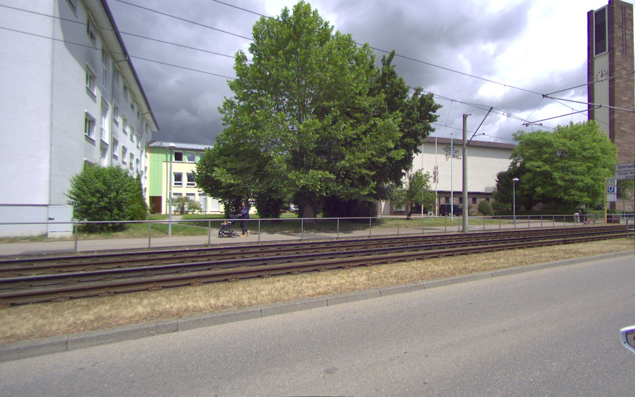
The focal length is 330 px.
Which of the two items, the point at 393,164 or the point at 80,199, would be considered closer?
the point at 80,199

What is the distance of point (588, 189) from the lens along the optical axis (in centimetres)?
3584

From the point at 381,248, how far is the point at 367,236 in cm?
459

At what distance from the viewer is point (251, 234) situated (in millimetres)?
15378

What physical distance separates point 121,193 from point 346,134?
1306cm

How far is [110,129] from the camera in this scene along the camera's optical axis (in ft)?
79.4

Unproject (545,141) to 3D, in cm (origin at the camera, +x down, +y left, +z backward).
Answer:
(-702, -2787, -4024)

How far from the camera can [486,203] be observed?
5664cm

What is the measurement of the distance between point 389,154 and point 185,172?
33823 millimetres

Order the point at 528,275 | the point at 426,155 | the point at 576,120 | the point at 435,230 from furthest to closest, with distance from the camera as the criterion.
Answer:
the point at 426,155
the point at 576,120
the point at 435,230
the point at 528,275

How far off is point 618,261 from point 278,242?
10390 millimetres

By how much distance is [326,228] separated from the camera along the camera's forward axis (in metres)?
18.9

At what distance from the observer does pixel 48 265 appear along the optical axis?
775 centimetres

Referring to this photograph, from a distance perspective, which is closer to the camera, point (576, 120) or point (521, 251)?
point (521, 251)

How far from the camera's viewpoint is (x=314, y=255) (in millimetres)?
9874

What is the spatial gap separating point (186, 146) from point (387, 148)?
34.1 metres

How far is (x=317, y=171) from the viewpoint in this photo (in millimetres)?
16245

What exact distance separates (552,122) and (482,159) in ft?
81.7

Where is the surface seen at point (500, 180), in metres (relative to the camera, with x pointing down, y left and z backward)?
(-2.54, -23.76, -42.91)

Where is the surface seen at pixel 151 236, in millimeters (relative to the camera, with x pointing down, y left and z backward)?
(1441, 7092, -13719)

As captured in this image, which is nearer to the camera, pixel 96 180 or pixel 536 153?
pixel 96 180

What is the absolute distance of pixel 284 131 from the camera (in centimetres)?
1613

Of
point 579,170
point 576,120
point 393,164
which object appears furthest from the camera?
point 576,120
